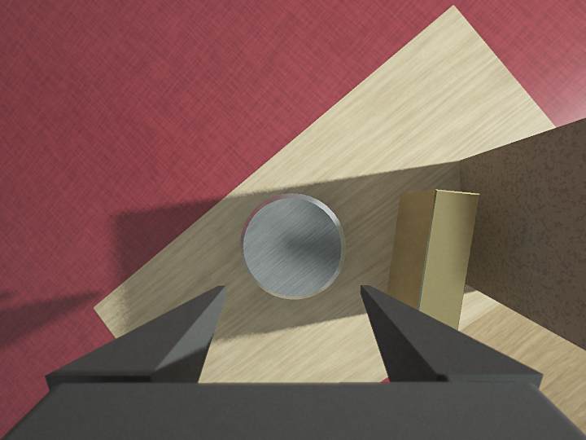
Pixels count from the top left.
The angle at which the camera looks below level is 82°.
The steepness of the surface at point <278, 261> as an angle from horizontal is 0°.
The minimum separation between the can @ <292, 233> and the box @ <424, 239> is 1.7 inches.
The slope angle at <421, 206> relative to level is 90°.
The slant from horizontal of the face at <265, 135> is 0°.
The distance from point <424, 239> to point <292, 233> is 3.6 inches.
